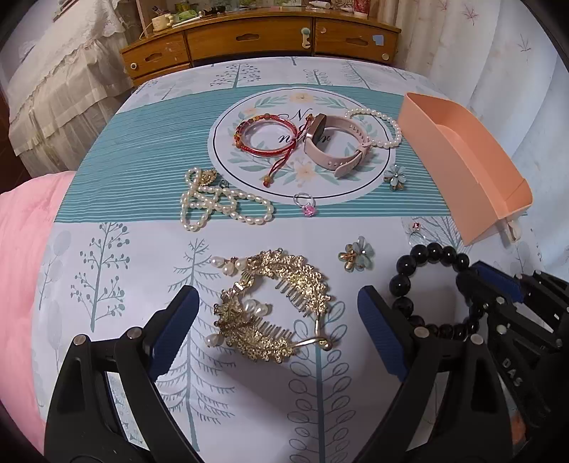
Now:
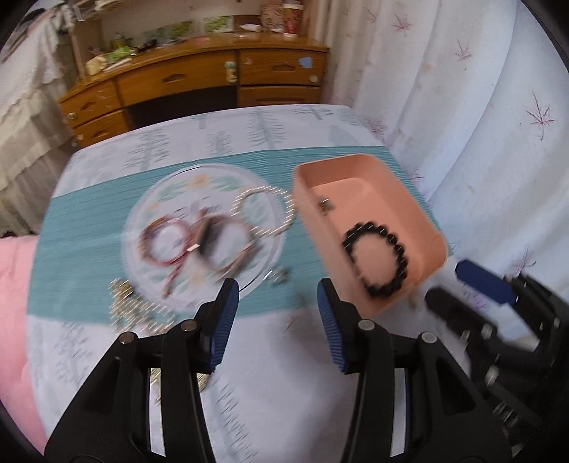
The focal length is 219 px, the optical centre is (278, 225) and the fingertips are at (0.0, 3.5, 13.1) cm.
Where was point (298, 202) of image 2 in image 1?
[404, 128]
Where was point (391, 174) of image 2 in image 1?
[481, 124]
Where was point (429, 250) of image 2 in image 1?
[514, 196]
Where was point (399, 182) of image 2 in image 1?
[488, 132]
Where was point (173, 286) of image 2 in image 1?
[275, 176]
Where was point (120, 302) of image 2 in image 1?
[196, 192]
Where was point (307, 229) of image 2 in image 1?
[414, 151]
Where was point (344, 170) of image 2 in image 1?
[440, 115]
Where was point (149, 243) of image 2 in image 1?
[246, 135]
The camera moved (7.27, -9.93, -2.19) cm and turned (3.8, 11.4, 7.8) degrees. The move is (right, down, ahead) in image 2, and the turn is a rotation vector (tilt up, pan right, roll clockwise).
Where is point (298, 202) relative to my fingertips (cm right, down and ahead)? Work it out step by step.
Same point in image 1: (404, 128)
Lens distortion: too large to triangulate
Estimated depth ≈ 27.5 cm
Right of the camera = (x − centre x) × depth ÷ focal length = (298 − 278) × 27.5 ÷ 219 = 2.5 cm
Down from the camera = (y − centre y) × depth ÷ focal length = (202 − 225) × 27.5 ÷ 219 = -2.9 cm
Offset = (right, down, depth) − fingertips = (2.5, -2.9, 27.5) − (0.0, 3.5, 13.1) = (2.5, -6.4, 14.4) cm
Between the fingers? no
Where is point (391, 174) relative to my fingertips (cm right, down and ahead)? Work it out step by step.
Same point in image 1: (481, 124)
Lens distortion: too large to triangulate
Estimated depth ≈ 27.6 cm
Right of the camera ≈ 16.0 cm
Down from the camera ≈ -7.2 cm
Offset = (right, down, depth) − fingertips = (16.0, -7.2, 27.6) − (0.0, 3.5, 13.1) = (16.0, -10.7, 14.5) cm
Between the fingers? no
